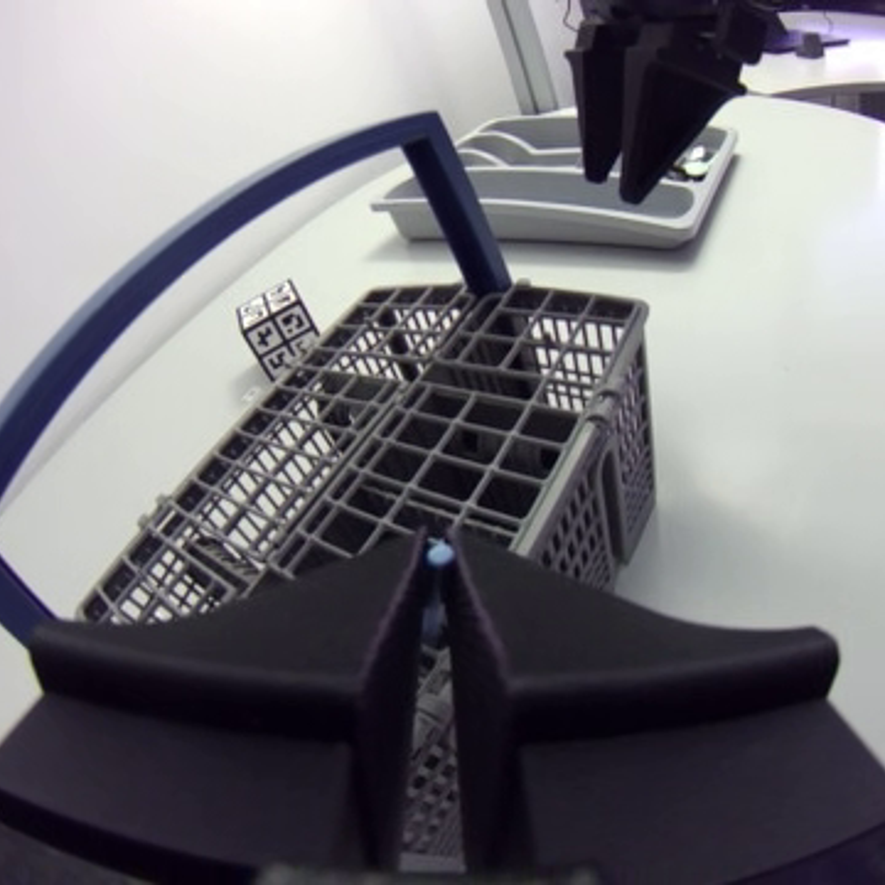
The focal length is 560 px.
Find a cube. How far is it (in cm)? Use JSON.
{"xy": [274, 315], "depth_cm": 45.9}
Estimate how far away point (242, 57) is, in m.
0.68
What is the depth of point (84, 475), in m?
0.49
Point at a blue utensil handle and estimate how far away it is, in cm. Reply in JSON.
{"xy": [416, 133], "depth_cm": 18.1}
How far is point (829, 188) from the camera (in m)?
0.44
